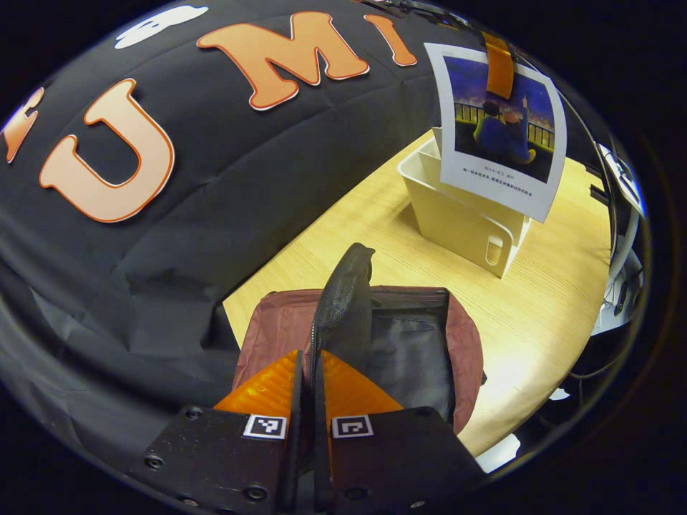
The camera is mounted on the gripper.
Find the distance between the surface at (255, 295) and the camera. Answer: 62.1 cm
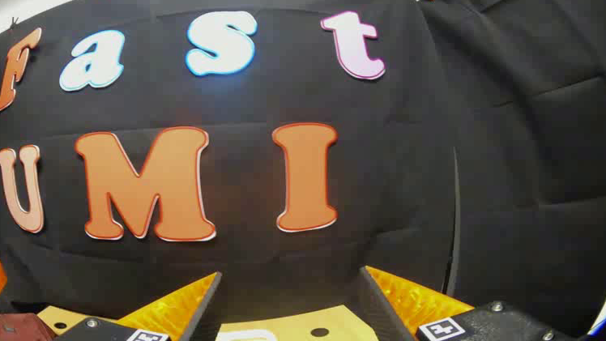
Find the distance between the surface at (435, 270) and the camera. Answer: 78.5 cm
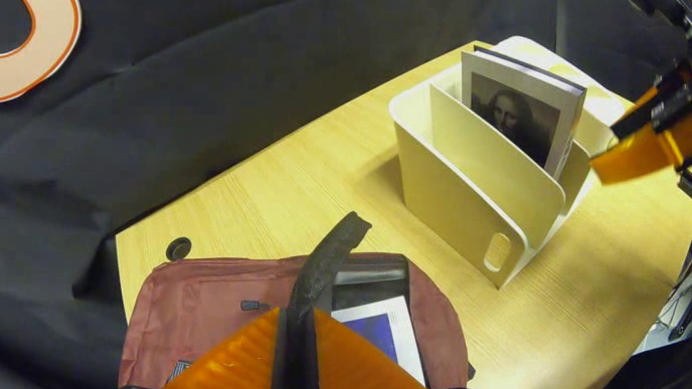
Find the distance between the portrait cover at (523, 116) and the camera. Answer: 34.2 cm
